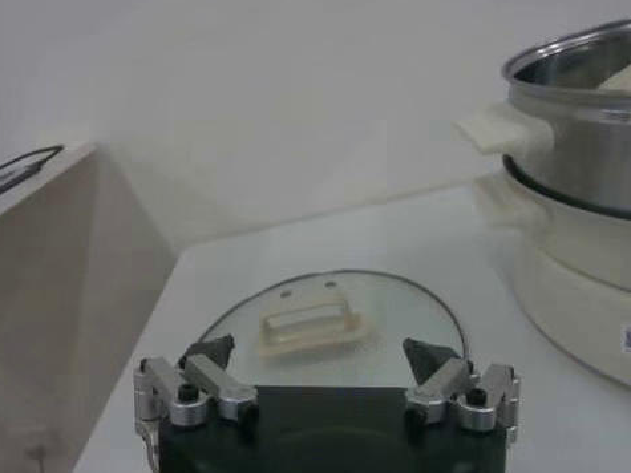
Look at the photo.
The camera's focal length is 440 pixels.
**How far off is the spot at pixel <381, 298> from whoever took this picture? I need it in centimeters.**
48.5 centimeters

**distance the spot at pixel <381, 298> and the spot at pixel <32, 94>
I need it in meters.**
0.576 meters

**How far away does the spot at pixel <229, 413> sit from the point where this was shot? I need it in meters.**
0.145 meters

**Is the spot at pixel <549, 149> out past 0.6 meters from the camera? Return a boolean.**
false

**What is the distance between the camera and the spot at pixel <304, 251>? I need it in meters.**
0.616 meters

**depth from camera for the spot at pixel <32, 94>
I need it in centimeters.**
62.3 centimeters

